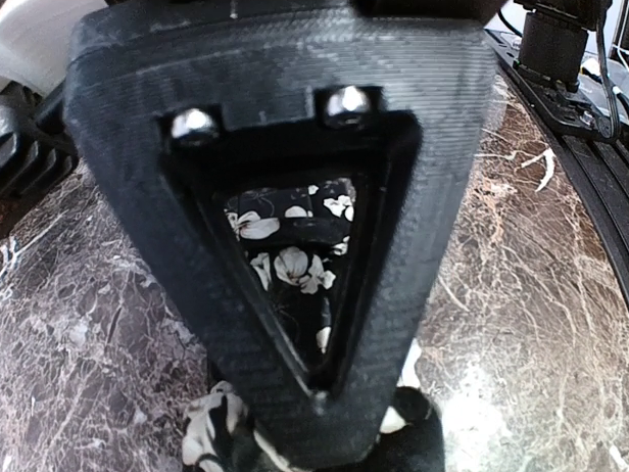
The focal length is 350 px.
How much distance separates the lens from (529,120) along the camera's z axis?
0.739ft

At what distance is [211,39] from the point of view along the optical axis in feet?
0.137

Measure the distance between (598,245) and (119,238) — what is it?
0.817ft

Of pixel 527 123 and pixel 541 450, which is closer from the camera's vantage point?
pixel 541 450

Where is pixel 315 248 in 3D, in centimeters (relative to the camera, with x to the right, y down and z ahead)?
(0.0, 0.5, 13.4)

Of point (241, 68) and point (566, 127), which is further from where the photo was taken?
point (566, 127)

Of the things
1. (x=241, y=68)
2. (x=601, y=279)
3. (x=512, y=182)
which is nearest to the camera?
(x=241, y=68)

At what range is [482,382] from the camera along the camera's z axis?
0.105m

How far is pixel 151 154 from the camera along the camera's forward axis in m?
0.044

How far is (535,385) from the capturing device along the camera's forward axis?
0.330 ft

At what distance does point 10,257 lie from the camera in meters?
0.158

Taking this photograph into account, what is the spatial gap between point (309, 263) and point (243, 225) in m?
0.031

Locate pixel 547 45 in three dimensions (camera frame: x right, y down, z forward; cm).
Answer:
(20.3, -16.5, 22.6)

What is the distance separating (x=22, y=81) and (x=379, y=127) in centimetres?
8.4

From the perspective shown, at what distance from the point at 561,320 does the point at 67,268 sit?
9.16 inches

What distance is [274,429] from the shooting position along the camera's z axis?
0.201ft

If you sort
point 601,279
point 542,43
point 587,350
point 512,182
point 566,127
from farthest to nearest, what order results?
point 542,43 → point 566,127 → point 512,182 → point 601,279 → point 587,350

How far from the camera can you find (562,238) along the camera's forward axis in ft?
0.477

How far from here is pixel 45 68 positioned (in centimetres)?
6.1

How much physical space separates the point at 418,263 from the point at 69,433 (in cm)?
13.5

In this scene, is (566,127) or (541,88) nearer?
(566,127)

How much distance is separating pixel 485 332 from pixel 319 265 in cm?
6.9

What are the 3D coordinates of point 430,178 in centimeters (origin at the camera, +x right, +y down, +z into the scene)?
(1.8, -0.9, 5.1)
